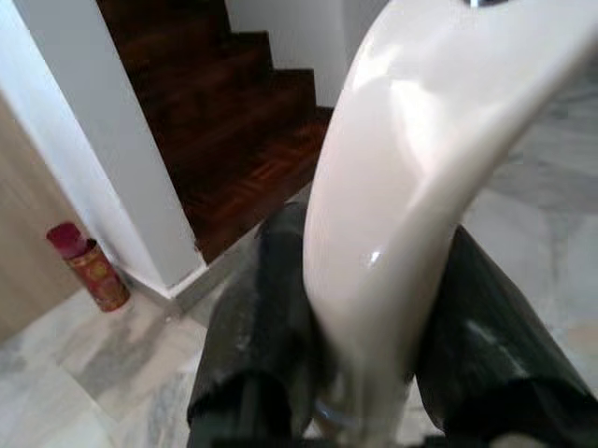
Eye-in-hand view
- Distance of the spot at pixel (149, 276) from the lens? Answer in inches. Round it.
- 43in
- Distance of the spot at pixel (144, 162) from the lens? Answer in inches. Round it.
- 35in
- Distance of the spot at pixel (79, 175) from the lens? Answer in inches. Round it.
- 37in
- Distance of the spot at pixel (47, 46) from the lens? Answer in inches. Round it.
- 28in
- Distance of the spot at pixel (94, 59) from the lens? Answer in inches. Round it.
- 31in
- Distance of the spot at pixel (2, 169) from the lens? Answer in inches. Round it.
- 40in
